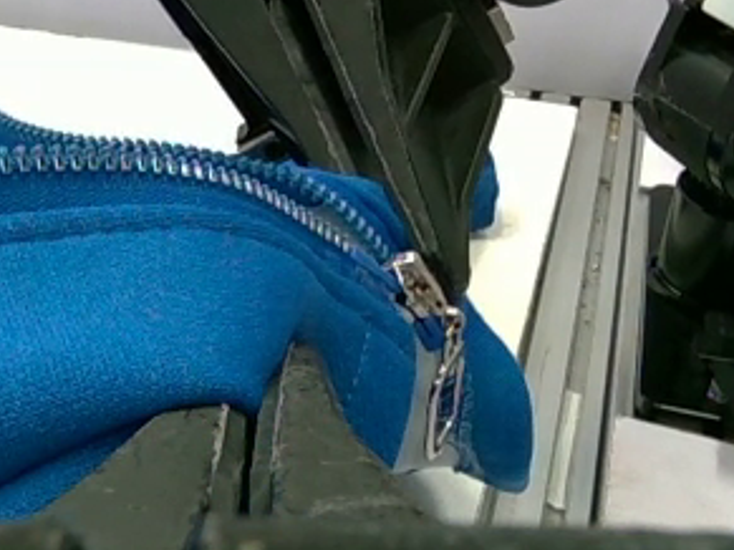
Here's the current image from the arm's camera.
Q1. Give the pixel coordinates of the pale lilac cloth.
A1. Not found

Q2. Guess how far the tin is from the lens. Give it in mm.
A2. Not in the image

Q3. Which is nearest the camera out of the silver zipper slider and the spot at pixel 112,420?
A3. The spot at pixel 112,420

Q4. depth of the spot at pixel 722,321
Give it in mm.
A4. 494 millimeters

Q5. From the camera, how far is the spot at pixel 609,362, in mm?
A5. 488 millimeters

